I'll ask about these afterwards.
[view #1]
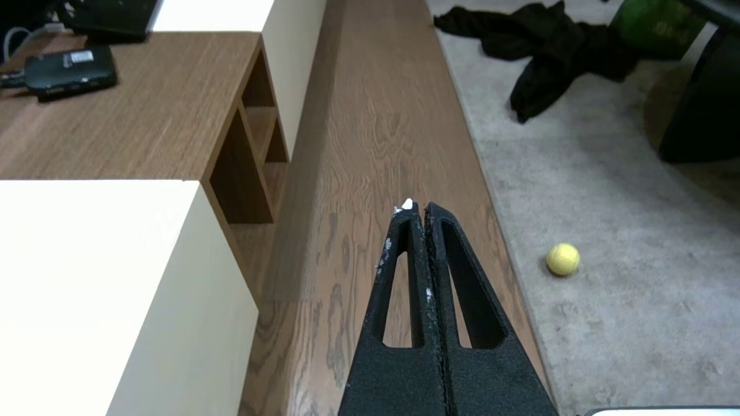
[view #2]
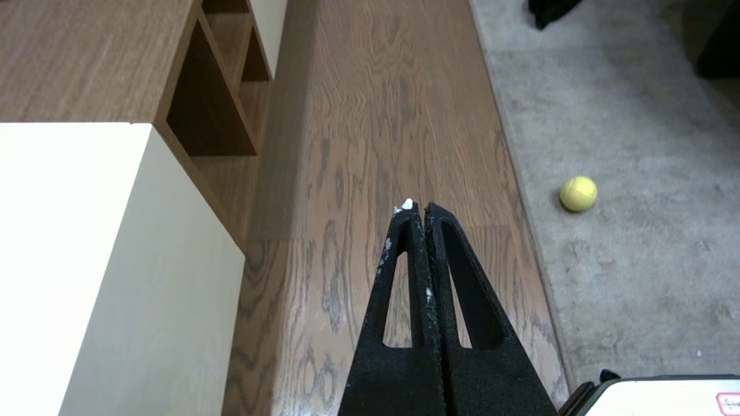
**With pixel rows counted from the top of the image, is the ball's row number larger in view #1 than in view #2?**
yes

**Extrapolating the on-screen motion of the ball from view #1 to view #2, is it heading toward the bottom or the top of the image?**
the top

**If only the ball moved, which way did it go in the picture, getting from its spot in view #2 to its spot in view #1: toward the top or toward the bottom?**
toward the bottom

